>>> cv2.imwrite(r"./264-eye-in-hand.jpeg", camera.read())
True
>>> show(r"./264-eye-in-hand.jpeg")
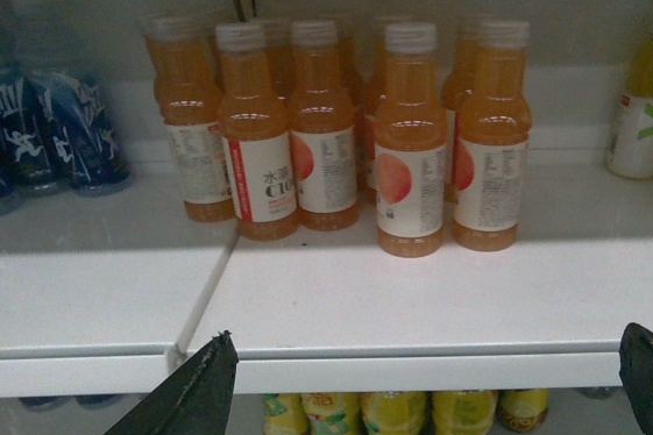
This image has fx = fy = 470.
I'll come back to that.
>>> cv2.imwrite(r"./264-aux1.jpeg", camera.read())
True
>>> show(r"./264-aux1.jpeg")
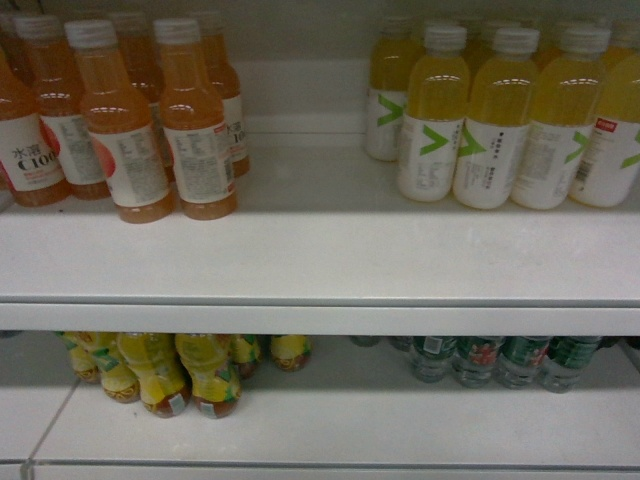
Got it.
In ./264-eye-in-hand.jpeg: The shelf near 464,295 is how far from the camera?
38.7 cm

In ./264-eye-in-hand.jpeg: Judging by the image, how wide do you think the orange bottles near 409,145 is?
5.8 cm

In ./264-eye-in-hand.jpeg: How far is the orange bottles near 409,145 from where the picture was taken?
38.2 cm

